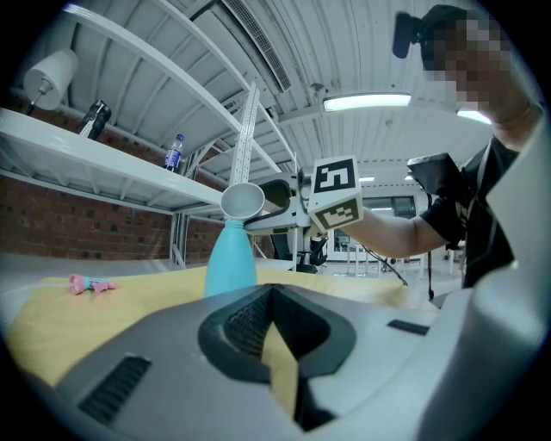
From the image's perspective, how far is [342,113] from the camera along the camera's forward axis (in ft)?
5.420

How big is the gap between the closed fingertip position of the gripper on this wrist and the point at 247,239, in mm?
97

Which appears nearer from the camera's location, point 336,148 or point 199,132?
point 199,132

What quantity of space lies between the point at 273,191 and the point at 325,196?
128 millimetres

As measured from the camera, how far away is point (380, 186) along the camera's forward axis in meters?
4.207

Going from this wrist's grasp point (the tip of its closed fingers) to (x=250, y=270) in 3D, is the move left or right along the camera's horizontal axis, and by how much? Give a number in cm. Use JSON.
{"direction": "left", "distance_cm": 4.3}

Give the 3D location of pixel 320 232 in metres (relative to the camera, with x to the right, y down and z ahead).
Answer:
(0.074, 0.020, 0.202)

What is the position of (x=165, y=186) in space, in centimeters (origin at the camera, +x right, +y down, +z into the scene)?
(-30.9, -9.6, 29.9)

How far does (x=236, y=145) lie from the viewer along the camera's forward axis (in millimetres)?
598

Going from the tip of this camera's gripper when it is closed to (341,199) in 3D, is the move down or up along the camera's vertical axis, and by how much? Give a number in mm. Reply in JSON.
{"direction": "up", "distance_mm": 77}

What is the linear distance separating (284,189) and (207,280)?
0.658 ft

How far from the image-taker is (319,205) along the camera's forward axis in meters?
0.147

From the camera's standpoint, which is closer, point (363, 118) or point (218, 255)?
point (218, 255)

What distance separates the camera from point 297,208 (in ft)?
0.639

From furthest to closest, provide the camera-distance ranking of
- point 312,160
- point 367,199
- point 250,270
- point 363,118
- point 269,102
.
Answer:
point 367,199
point 312,160
point 363,118
point 269,102
point 250,270

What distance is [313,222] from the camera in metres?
0.177

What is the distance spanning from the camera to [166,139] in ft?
2.022

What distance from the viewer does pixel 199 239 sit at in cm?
104.9

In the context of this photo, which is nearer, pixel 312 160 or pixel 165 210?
pixel 165 210

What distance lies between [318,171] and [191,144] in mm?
917

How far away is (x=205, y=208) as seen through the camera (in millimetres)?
637

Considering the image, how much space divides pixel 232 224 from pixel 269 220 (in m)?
0.056

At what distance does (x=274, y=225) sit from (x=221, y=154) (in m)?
0.881

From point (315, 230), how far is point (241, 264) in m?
0.119

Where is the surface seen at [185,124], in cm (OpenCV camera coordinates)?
(-49.3, -53.1, 53.6)

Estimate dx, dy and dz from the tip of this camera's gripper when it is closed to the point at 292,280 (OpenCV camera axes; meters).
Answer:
(0.042, 0.118, 0.241)

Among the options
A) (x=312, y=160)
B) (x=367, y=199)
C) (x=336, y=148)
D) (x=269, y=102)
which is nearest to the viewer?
(x=269, y=102)
